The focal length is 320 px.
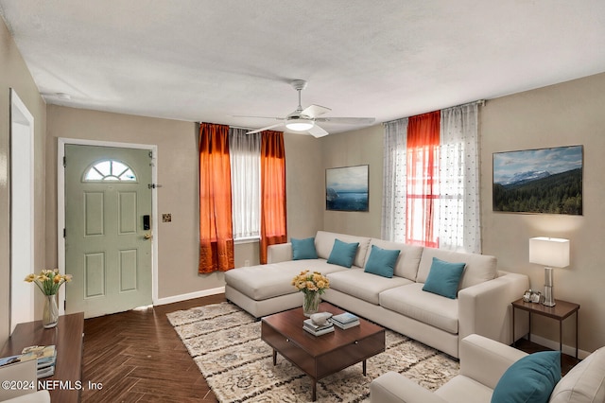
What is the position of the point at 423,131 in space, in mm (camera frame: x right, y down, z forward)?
(1664, -952, 4395)

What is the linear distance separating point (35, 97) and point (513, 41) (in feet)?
13.5

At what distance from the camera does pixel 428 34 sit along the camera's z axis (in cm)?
217

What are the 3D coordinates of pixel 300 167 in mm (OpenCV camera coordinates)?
(-44, -618, 5910)

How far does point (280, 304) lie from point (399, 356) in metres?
1.56

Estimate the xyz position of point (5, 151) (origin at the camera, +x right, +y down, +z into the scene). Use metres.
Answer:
(-1.87, -0.31, 2.02)

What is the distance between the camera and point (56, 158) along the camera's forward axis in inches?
151

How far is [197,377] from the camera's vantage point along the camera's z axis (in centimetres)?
269

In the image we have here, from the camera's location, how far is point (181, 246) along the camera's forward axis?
4676mm

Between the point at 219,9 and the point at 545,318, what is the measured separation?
13.1 ft

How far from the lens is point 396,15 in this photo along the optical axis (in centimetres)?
194

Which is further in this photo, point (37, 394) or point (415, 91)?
point (415, 91)

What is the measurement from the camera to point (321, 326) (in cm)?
267

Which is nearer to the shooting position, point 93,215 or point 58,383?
point 58,383

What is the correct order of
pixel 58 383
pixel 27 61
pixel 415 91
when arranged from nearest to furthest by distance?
pixel 58 383, pixel 27 61, pixel 415 91

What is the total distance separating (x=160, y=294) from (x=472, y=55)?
458 cm

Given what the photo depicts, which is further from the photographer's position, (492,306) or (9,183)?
(492,306)

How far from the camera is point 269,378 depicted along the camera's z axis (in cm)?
264

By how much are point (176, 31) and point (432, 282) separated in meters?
3.26

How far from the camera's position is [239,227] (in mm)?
5223

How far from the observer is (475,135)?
380 centimetres

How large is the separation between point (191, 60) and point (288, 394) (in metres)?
2.72

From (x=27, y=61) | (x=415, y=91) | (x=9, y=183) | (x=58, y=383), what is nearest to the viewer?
(x=58, y=383)
